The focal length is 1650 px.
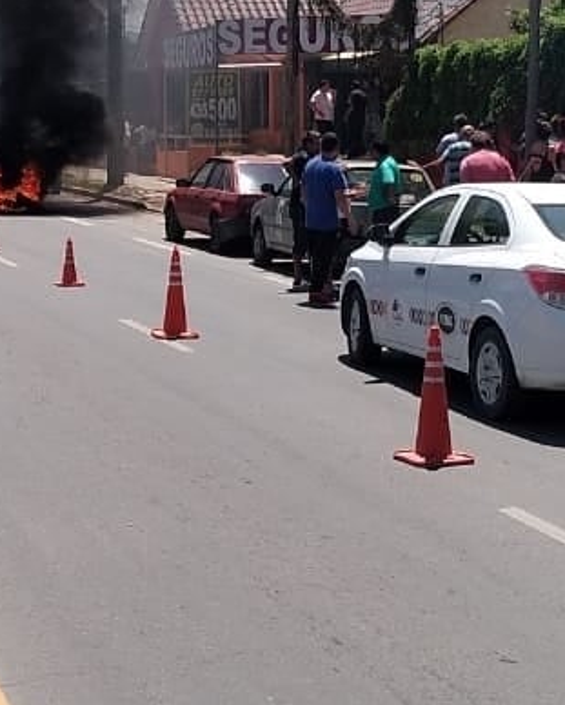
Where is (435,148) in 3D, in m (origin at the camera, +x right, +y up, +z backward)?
(2.94, 3.94, -31.71)

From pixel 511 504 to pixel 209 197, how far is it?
50.9ft

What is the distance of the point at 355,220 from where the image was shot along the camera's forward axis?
1888 centimetres

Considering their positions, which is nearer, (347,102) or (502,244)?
(502,244)

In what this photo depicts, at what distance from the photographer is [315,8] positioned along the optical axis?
3739cm

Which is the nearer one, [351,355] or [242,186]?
[351,355]

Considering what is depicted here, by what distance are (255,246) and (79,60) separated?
1835cm

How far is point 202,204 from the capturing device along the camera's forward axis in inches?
930

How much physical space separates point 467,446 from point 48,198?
28.9 m

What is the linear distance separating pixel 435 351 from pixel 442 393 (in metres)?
0.24

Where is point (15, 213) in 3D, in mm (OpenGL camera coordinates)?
(-5309, 2763, -32755)

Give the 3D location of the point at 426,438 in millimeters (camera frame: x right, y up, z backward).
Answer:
(786, -470, -9100)

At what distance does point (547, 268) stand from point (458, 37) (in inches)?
1216

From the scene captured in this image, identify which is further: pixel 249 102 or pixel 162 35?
pixel 162 35

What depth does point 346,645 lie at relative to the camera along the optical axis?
603 centimetres

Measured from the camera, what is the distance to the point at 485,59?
29332 mm

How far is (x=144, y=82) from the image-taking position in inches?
2132

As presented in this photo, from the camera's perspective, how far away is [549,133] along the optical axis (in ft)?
66.7

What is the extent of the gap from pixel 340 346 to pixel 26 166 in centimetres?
2254

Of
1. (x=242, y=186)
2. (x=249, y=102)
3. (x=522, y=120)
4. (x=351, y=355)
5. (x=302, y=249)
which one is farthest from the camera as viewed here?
(x=249, y=102)

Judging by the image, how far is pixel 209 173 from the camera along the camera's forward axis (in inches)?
944

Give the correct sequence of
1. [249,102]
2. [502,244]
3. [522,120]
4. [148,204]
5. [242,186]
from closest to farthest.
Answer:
[502,244], [242,186], [522,120], [148,204], [249,102]

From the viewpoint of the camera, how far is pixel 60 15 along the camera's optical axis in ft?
121
